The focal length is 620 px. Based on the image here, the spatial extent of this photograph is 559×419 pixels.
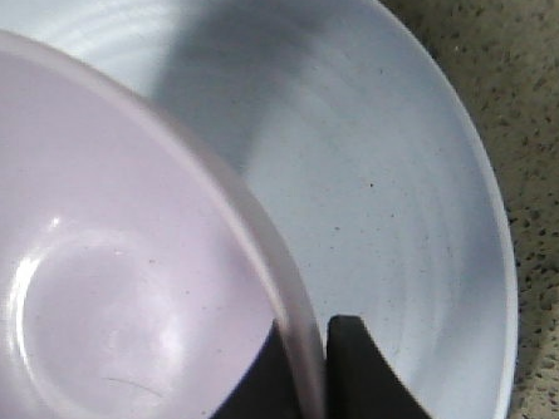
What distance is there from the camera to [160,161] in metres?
0.138

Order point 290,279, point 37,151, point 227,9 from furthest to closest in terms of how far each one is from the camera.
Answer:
point 227,9
point 37,151
point 290,279

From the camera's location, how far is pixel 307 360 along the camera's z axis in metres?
0.099

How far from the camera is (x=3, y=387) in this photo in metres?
0.169

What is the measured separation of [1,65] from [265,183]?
0.283 ft

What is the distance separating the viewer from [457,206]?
16.8 centimetres

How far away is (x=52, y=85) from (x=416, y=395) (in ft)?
0.407

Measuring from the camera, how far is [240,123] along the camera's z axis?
0.195 m

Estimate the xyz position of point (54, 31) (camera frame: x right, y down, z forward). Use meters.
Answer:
(-0.071, -0.057, 0.205)

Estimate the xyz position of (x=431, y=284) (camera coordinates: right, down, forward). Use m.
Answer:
(0.043, 0.021, 0.174)

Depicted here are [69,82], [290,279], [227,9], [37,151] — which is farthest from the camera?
[227,9]

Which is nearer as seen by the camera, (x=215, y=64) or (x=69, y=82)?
(x=69, y=82)

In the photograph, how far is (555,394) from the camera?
17.4cm

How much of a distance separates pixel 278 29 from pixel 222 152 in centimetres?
4.1

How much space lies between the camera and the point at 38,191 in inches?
6.23

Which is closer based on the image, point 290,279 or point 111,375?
point 290,279

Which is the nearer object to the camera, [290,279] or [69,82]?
[290,279]

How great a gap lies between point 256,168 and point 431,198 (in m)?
0.054

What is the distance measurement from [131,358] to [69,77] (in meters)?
0.078

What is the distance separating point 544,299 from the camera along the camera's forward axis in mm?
175

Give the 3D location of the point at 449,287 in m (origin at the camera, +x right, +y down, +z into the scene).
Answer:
(0.047, 0.022, 0.171)

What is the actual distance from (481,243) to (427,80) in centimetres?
4.7

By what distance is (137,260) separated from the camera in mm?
160
